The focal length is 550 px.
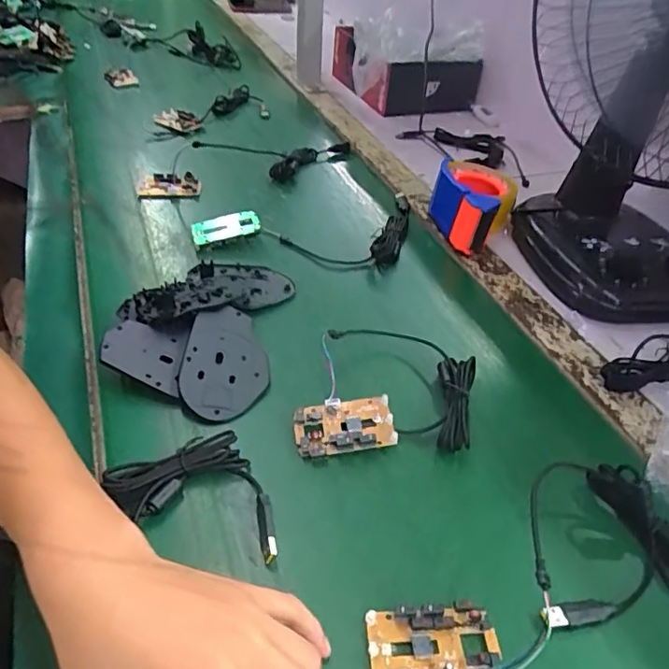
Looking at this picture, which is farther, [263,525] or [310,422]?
[310,422]

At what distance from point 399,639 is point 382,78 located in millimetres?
965

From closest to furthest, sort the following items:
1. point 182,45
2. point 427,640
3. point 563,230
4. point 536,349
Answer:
point 427,640 < point 536,349 < point 563,230 < point 182,45

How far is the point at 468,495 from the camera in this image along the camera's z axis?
0.417 metres

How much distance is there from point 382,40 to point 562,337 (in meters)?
0.695

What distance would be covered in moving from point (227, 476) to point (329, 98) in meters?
0.950

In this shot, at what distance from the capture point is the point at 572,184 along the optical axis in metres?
0.664

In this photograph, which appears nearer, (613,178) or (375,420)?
(375,420)

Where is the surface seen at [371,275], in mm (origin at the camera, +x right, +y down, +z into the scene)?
(42, -67, 621)

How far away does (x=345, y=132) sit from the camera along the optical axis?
0.983 metres

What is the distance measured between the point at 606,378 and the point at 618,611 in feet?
0.722

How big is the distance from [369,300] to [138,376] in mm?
246

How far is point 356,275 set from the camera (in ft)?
2.051

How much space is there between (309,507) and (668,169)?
0.439m

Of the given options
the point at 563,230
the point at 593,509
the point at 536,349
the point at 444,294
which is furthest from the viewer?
the point at 563,230

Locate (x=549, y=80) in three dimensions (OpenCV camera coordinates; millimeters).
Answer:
(193, -227, 489)

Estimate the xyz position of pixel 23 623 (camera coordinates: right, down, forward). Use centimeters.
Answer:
(-18.1, 16.9, 31.8)

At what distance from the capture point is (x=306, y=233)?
0.691 meters

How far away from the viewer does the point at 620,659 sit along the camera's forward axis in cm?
33.3

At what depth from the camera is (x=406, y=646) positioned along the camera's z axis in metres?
0.328

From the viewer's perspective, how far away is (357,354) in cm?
52.6

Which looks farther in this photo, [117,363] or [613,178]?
[613,178]

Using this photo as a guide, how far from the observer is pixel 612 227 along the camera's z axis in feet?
2.142
